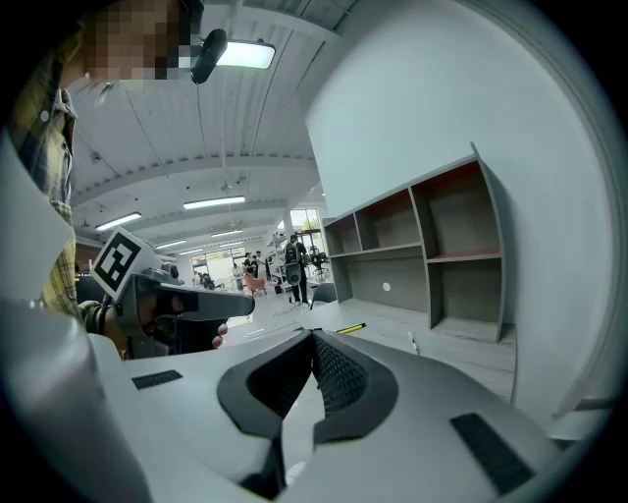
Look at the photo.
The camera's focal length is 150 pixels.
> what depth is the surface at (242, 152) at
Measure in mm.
2032 mm
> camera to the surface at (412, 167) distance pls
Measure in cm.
53.6 cm
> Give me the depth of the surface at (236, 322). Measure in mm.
2800 mm
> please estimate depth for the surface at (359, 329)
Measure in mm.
623 mm
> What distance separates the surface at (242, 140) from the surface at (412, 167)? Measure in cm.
239.3 cm
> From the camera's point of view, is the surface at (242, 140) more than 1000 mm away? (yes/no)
yes
